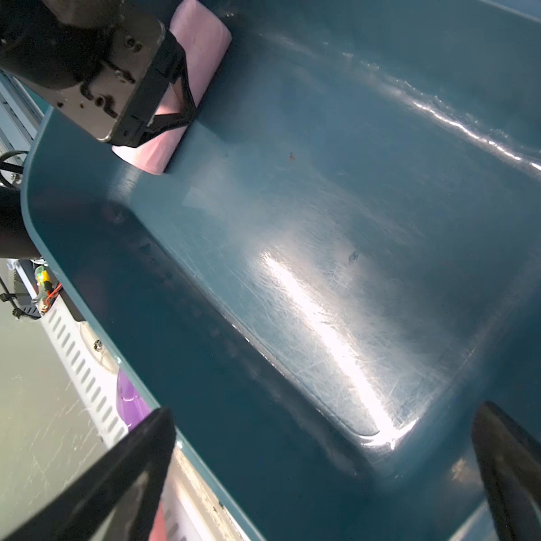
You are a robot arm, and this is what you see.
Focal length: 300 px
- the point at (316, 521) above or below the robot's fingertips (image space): below
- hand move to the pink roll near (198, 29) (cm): 9.3 to the left, 13.1 up, 22.0 forward
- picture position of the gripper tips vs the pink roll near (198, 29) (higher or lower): lower
